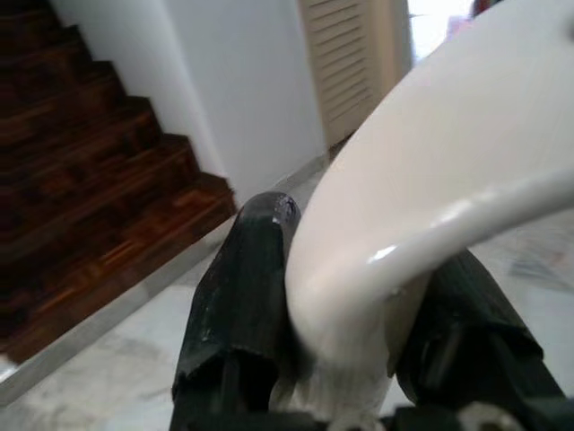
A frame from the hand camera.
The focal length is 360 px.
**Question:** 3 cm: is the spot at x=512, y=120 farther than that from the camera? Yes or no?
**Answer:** Yes.

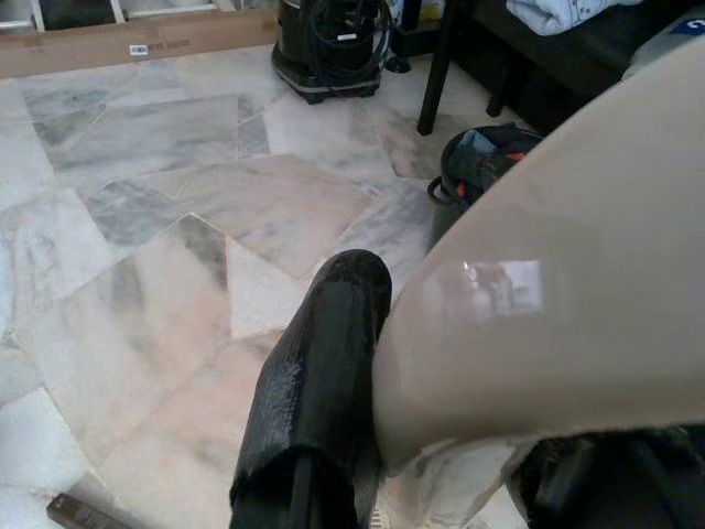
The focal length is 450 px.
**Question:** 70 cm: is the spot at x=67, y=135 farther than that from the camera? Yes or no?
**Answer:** Yes.

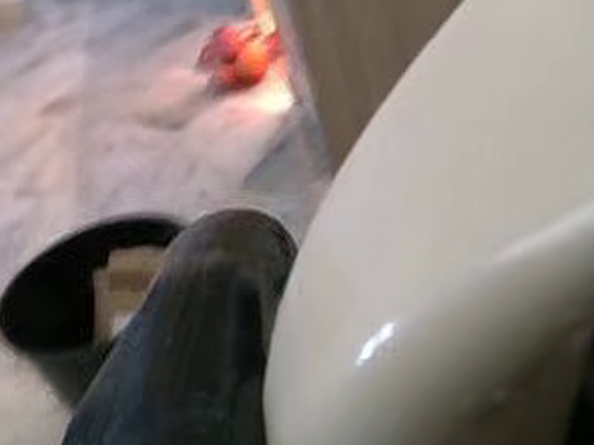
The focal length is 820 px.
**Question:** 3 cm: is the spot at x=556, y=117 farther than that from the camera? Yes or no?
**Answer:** Yes.

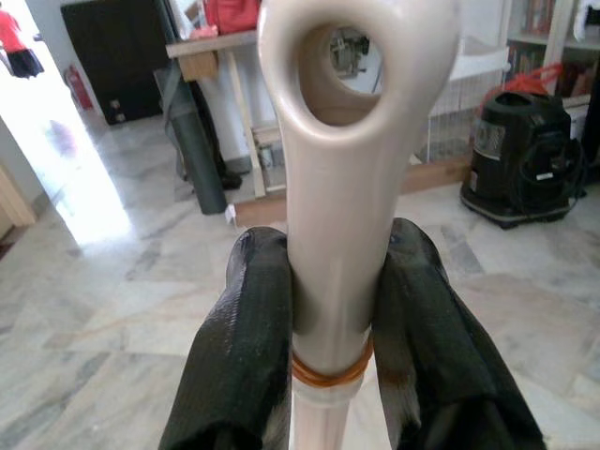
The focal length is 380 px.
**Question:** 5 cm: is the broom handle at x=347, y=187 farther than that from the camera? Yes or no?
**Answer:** Yes.

